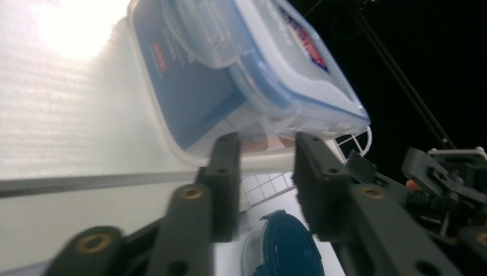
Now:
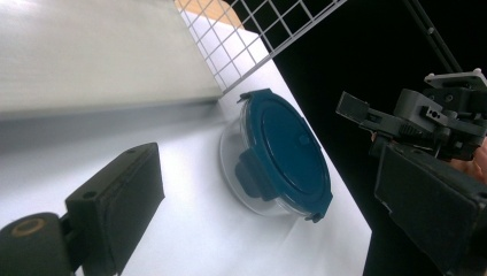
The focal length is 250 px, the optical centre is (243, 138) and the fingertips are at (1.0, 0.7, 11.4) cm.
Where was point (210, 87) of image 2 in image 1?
[243, 203]
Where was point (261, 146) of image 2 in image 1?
[271, 261]
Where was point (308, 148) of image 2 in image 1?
[309, 259]
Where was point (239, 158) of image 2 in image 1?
[255, 269]
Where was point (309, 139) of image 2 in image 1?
[312, 251]
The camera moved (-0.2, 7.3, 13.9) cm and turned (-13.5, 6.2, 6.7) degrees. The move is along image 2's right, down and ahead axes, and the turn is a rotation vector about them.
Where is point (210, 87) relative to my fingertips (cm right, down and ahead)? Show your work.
In image 1: (243, 203)
Lens distortion: small
With the camera's turn undone = (243, 203) rotated by (13.5, -6.2, -6.7) degrees = (220, 144)
Shift in y = 144 − 87 = 57 px
Pixels from centre = 144 − 138 = 6 px
Depth = (focal length × move down − pixels from centre × move ahead) ÷ shift = (250 × 7.3 − 6 × 13.9) ÷ 57 = (1825 − 83.4) ÷ 57 = 1741.6 ÷ 57 = 30.6 cm
Right of the camera = (x − centre x) × depth ÷ focal length = (210 − 243) × 30.6 ÷ 250 = -4.0 cm
Down from the camera = (y − centre y) × depth ÷ focal length = (87 − 138) × 30.6 ÷ 250 = -6.2 cm
Offset = (right, down, depth) − fingertips = (-4.0, -6.2, 30.6) − (1.0, 0.7, 11.4) = (-5.0, -6.9, 19.2) cm
Between the fingers? no
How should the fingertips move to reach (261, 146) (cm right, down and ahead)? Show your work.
In image 1: (271, 261)
Lens distortion: small
With the camera's turn undone = (271, 261) rotated by (13.5, -6.2, -6.7) degrees = (252, 192)
Shift in y = 192 − 146 = 46 px
Pixels from centre = 192 − 138 = 54 px
Depth = (focal length × move down − pixels from centre × move ahead) ÷ shift = (250 × 7.3 − 54 × 13.9) ÷ 46 = (1825 − 750.6) ÷ 46 = 1074.4 ÷ 46 = 23.4 cm
Right of the camera = (x − centre x) × depth ÷ focal length = (261 − 243) × 23.4 ÷ 250 = 1.7 cm
Down from the camera = (y − centre y) × depth ÷ focal length = (146 − 138) × 23.4 ÷ 250 = 0.7 cm
Offset = (right, down, depth) − fingertips = (1.7, 0.7, 23.4) − (1.0, 0.7, 11.4) = (0.7, 0.0, 12.0) cm
Between the fingers? no
